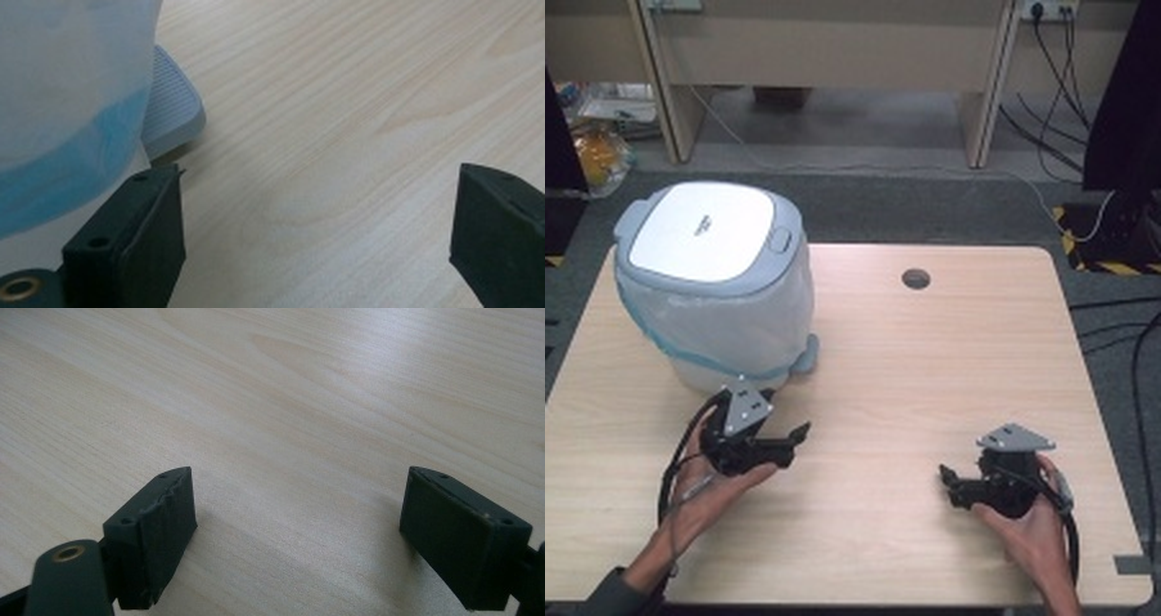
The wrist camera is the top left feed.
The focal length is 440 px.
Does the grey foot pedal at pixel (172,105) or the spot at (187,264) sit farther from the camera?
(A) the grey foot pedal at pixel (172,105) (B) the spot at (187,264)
A
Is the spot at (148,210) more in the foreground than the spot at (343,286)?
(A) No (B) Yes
B
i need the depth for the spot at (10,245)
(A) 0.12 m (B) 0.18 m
B
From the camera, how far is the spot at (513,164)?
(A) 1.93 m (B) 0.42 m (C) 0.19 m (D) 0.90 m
C
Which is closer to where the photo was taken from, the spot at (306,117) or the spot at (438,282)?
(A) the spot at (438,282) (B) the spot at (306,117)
A
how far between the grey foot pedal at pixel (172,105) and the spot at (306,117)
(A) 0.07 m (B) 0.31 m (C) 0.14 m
A
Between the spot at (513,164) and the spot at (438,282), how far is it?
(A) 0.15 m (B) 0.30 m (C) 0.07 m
C
